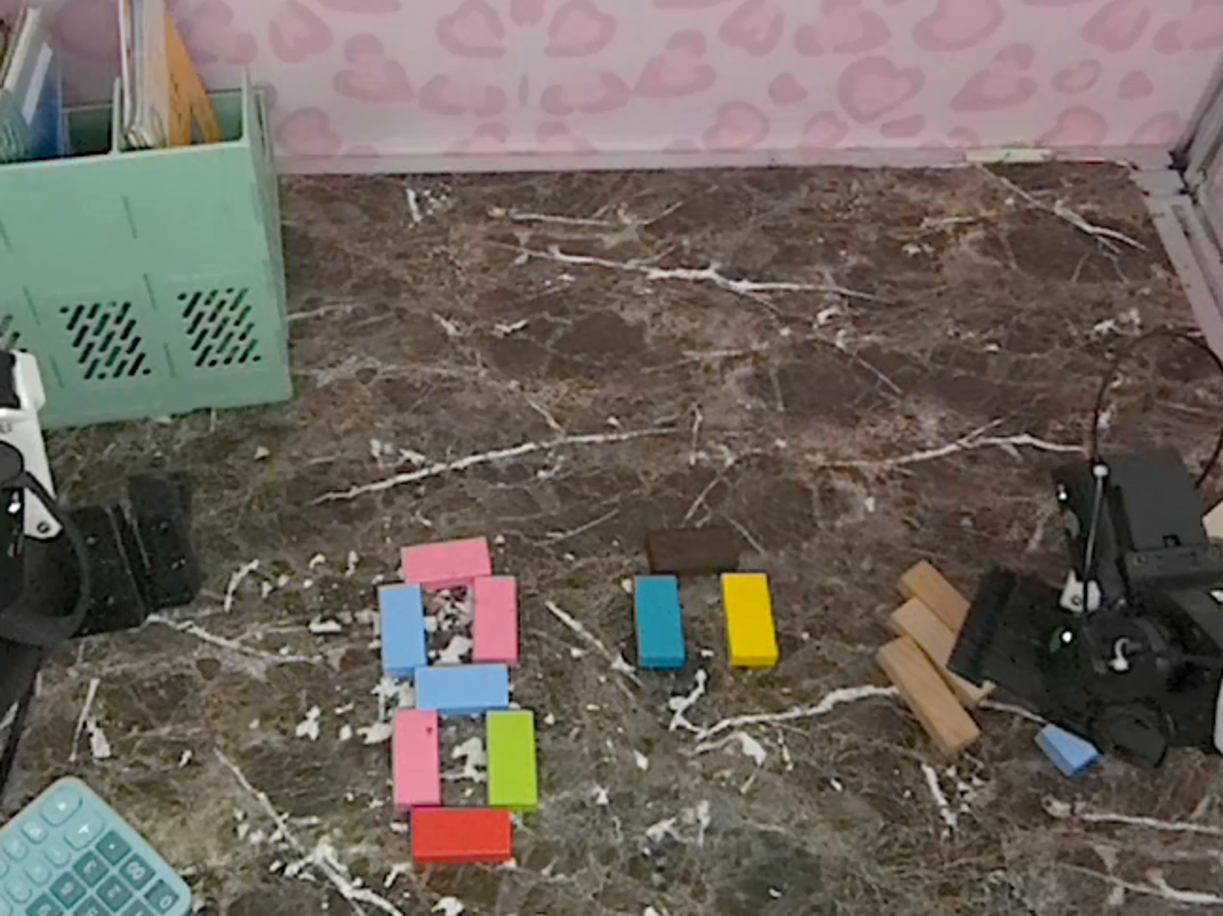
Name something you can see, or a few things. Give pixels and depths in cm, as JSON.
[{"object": "green block", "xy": [511, 739], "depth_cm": 90.3}, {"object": "red block", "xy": [449, 834], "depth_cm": 86.7}, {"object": "dark brown block", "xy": [673, 547], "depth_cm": 99.3}, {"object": "mint green file organizer", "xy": [144, 278], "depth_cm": 95.4}]
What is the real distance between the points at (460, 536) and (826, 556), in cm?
25.8
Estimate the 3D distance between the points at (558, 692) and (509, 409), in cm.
22.8
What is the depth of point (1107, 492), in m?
0.702
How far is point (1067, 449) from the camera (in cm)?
105.2
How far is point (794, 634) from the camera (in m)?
0.957
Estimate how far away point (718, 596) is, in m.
0.970
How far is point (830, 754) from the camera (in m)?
0.901
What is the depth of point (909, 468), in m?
1.038
